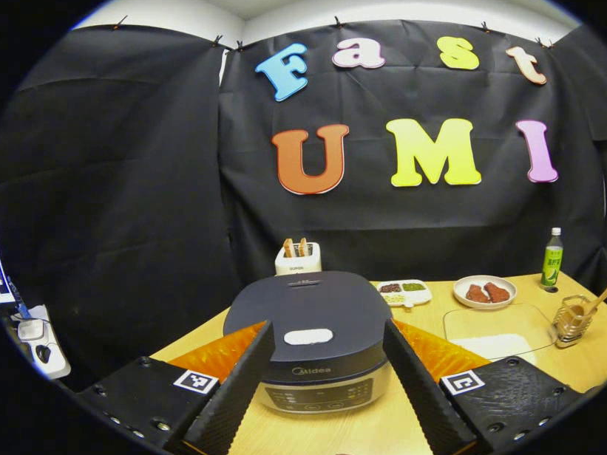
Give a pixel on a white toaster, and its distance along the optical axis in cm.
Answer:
[298, 263], 60.6 cm

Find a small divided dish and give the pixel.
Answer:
[404, 292]

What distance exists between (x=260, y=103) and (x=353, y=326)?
106.0 centimetres

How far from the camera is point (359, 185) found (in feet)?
2.799

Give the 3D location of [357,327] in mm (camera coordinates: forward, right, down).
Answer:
(220, 52, 119)

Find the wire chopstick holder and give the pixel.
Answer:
[571,322]

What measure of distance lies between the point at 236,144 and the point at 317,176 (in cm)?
40.8

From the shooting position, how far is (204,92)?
0.866 metres

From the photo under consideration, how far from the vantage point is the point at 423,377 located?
0.230 ft

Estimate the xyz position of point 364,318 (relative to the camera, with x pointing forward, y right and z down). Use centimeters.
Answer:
(23.6, 6.3, 11.5)

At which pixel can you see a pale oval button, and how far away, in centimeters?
[308, 337], 21.4 centimeters

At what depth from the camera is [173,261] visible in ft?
2.750

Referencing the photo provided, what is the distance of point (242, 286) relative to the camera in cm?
108.3

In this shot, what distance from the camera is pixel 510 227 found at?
63.4 cm

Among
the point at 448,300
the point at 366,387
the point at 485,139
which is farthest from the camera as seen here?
the point at 485,139

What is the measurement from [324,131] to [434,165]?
453 millimetres

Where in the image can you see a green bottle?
[553,258]

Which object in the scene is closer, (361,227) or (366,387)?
(366,387)

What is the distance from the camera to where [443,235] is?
749mm

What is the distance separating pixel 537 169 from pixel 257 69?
1.341 meters

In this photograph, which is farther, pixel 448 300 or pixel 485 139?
pixel 485 139

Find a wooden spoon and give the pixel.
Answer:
(605, 295)

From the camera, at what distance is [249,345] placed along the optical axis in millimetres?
116
